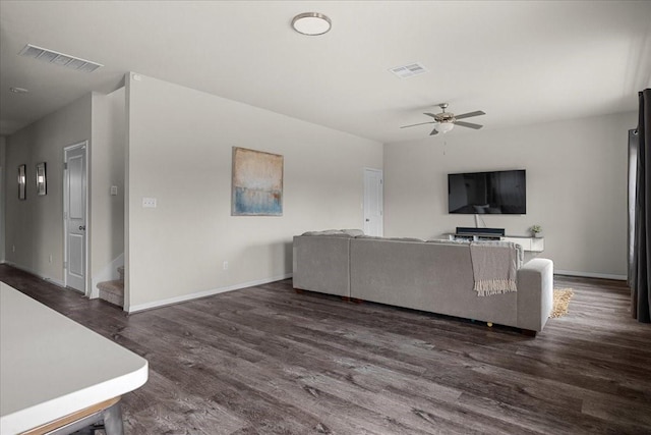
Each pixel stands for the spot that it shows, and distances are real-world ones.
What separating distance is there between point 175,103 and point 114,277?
2.47 m

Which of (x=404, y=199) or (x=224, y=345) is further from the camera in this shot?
(x=404, y=199)

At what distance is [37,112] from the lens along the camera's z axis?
568 cm

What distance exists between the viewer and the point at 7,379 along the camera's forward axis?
1.87 ft

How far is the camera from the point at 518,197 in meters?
6.62

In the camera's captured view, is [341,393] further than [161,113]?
No

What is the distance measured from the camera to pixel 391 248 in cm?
403

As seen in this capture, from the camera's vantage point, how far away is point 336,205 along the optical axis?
704cm

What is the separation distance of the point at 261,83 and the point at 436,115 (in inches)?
99.7

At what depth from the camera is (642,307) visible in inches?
137

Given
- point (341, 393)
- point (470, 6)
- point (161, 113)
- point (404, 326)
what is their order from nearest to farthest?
point (341, 393) → point (470, 6) → point (404, 326) → point (161, 113)

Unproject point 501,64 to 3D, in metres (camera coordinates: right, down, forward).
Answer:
(1.88, -1.63, 3.88)

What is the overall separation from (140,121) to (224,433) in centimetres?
351

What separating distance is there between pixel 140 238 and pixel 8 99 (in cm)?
304

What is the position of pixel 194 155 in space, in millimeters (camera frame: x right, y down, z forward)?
(-1673, -794, 4656)

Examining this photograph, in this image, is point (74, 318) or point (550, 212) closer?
point (74, 318)

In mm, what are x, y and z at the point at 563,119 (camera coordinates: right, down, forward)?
(4047, -1664, 6199)

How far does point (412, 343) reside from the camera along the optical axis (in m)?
3.07

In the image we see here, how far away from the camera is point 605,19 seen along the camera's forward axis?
297cm

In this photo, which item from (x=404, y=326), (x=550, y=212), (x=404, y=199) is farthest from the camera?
(x=404, y=199)

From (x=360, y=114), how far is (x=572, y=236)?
4151 millimetres

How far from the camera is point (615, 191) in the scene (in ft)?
19.1

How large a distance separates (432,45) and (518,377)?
113 inches
